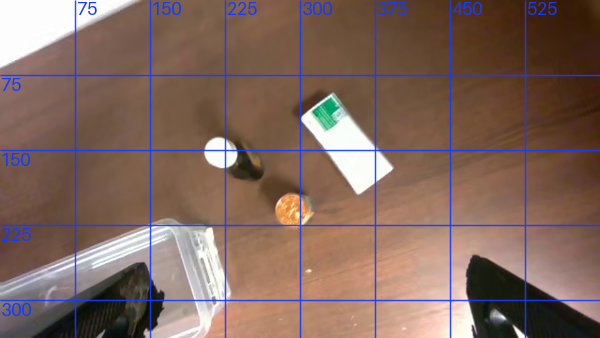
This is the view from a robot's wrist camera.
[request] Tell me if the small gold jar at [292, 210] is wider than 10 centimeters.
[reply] No
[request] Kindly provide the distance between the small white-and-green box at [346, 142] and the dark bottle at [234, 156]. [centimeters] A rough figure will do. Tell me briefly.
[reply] Around 15 centimeters.
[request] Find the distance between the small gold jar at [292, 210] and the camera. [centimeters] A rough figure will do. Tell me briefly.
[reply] Somewhere near 36 centimeters.
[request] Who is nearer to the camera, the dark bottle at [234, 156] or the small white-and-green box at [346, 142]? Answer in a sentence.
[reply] The dark bottle is closer to the camera.
